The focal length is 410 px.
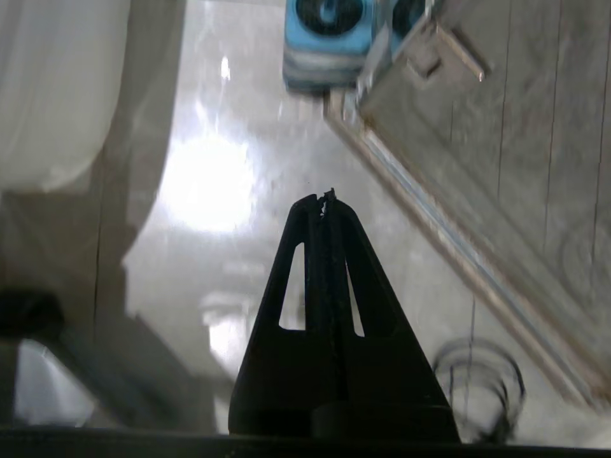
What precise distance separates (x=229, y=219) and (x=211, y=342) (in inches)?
7.31

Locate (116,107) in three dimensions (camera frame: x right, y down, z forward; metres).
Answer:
(-0.274, -0.175, 0.572)

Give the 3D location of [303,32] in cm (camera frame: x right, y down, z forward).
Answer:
(-0.3, -21.5, 44.6)

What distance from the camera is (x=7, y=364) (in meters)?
0.360

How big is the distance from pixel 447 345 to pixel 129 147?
54.6 centimetres

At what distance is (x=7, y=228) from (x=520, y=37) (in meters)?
0.793

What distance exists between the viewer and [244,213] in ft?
1.955

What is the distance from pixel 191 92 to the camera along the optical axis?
1.898ft

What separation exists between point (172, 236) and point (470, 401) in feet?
1.640

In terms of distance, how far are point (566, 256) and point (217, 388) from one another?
0.545m

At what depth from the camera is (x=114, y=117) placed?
0.572 meters

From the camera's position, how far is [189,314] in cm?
59.7

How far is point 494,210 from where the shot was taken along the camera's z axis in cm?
59.8

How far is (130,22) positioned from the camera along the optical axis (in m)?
0.568

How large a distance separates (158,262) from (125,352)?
14.6 cm

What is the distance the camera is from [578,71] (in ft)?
1.953

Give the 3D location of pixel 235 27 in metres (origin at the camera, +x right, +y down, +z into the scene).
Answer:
(-0.101, -0.290, 0.580)

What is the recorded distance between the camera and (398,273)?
0.606m
